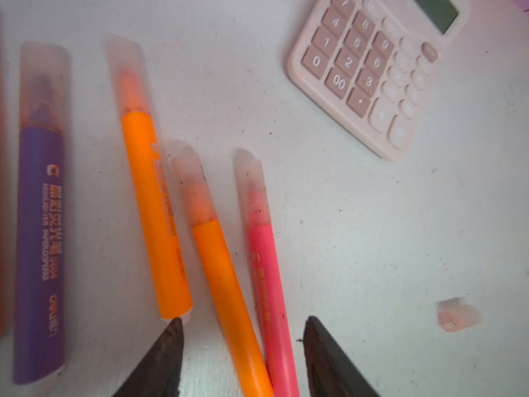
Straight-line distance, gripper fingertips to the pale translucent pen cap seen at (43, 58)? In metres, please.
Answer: 0.15
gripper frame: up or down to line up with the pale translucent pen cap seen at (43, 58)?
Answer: up
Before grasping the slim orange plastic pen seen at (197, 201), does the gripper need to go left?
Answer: Yes.
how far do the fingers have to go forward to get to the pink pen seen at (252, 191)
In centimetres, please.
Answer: 7
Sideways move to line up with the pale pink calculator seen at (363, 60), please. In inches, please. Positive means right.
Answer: +4
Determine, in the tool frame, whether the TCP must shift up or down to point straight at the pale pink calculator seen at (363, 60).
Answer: up
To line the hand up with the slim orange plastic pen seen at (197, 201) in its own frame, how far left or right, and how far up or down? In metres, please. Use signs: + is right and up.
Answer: (-0.02, +0.03)
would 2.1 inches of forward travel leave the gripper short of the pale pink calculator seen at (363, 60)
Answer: Yes.
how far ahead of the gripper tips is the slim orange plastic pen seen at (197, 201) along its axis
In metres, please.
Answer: 0.05
